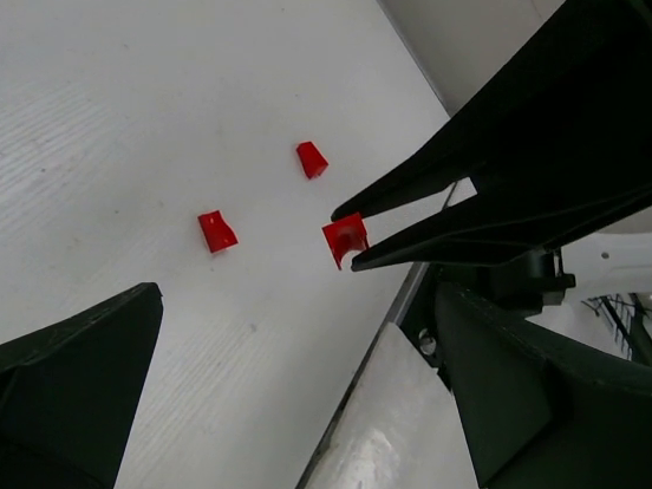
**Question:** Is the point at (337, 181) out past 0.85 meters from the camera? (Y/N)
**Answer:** N

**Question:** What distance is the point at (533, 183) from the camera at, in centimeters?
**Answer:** Close to 16.4 centimeters.

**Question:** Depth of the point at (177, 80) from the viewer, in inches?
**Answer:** I'd estimate 15.0 inches.

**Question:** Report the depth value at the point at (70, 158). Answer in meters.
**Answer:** Close to 0.312 meters.

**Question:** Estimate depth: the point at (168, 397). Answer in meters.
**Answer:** Somewhere near 0.325 meters.

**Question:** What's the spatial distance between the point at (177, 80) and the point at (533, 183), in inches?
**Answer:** 12.4 inches or so.

